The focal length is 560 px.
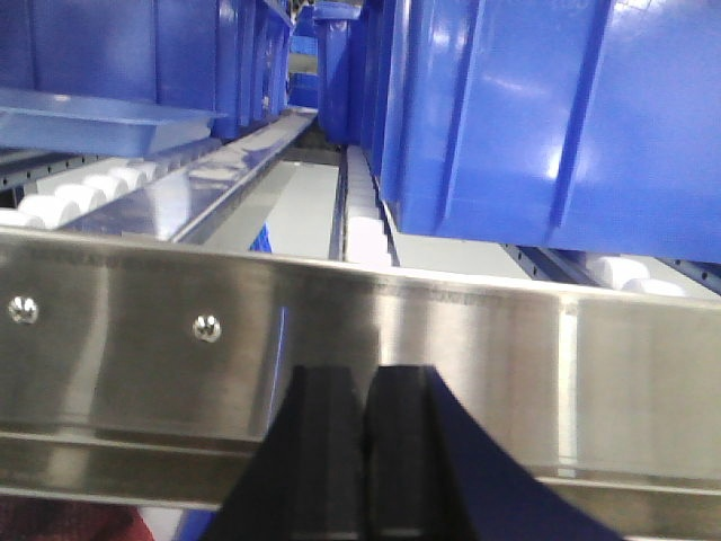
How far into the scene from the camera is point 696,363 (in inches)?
7.86

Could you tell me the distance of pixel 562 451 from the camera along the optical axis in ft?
0.663

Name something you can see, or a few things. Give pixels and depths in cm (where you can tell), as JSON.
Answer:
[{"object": "large dark-blue bin", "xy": [542, 112], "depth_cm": 28.4}, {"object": "tray", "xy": [100, 120]}, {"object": "white rollers", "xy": [79, 193], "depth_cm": 29.8}]

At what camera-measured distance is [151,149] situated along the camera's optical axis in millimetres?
416

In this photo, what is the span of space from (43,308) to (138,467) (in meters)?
0.066

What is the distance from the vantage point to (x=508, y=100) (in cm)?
28.2

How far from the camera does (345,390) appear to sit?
0.099 m

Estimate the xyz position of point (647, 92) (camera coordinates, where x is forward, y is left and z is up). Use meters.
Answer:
(0.280, -0.144, 0.080)

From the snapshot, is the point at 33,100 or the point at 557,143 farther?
the point at 33,100

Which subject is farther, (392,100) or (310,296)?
(392,100)

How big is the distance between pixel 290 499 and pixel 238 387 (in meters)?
0.126

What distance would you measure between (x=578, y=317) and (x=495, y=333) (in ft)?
0.097

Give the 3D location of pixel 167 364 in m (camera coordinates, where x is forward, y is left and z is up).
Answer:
(0.189, 0.065, -0.038)

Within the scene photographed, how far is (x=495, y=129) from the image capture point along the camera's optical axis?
28.7 centimetres

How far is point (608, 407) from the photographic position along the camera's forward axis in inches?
7.86

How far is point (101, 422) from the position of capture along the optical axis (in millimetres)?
195

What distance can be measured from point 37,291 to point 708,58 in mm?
323

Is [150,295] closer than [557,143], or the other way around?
[150,295]
